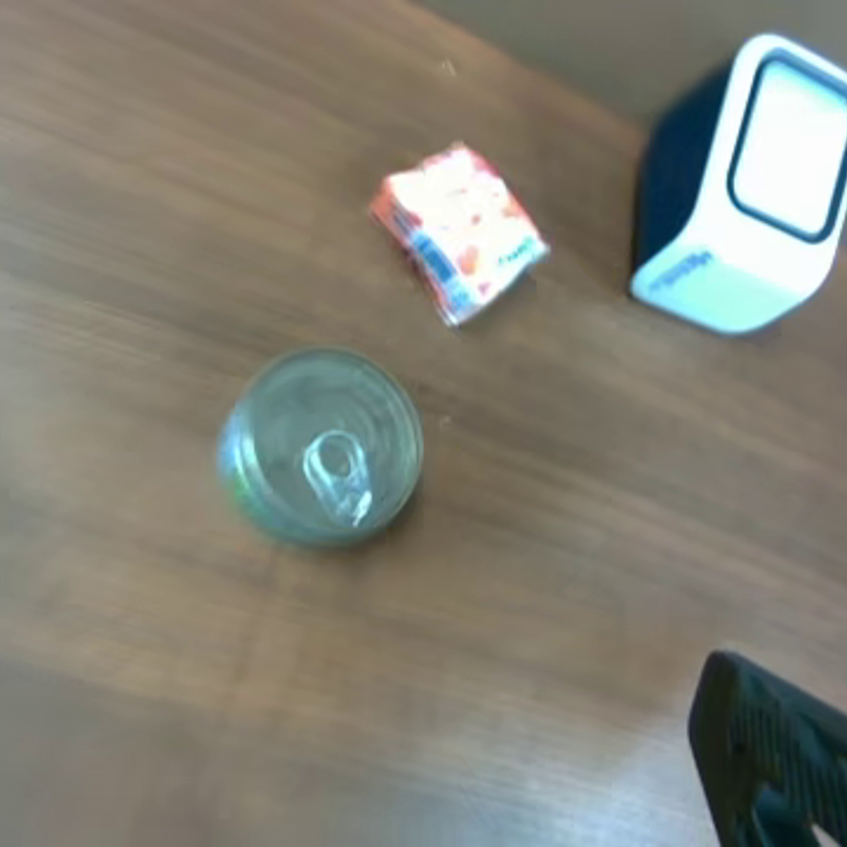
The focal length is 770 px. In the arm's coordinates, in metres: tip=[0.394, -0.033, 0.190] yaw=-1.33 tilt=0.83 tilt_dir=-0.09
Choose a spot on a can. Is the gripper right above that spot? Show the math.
Can: at (323, 445)
Where the gripper would land: (117, 680)
Error right in the picture ≈ 0.067 m
Error up in the picture ≈ 0.087 m
Picture right, in the arm's axes = (cos(yaw), sin(yaw)) = (cos(-1.33), sin(-1.33)) = (0.238, -0.971)
Picture up, in the arm's axes = (-sin(yaw), cos(yaw)) = (0.971, 0.238)
Move = error right * picture right + error up * picture up = 0.067 * (0.238, -0.971) + 0.087 * (0.971, 0.238) = (0.100, -0.044) m
New position = tip + move = (0.394, -0.033) + (0.100, -0.044) = (0.494, -0.077) m
Length of the move = sqrt(0.100^2 + (-0.044)^2) = 0.109 m
Lined up (within 0.02 m)? 0.109 >= 0.02, so no
